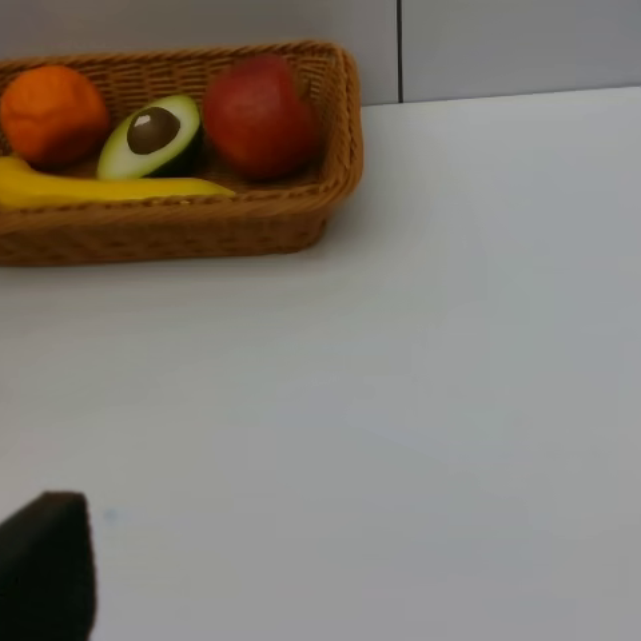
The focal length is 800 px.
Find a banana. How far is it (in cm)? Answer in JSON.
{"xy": [12, 183], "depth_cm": 54.4}
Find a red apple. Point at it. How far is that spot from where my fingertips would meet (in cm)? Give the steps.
Where the fingertips would meet: pixel (391, 531), depth ≈ 12.0 cm
Red apple: pixel (262, 127), depth ≈ 53.4 cm
Ahead = object depth - fingertip depth = 53.4 - 12.0 = 41.4 cm
Right of the fingertips ≈ -6.9 cm
Down from the fingertips ≈ -16.2 cm
Total distance = sqrt(ahead^2 + right^2 + down^2) = sqrt(41.4^2 + (-6.9)^2 + (-16.2)^2) = 45.0 cm
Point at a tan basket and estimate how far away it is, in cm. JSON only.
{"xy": [274, 217], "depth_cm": 48.6}
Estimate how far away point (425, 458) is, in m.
0.428
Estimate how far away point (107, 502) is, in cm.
42.0
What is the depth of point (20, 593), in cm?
9.5
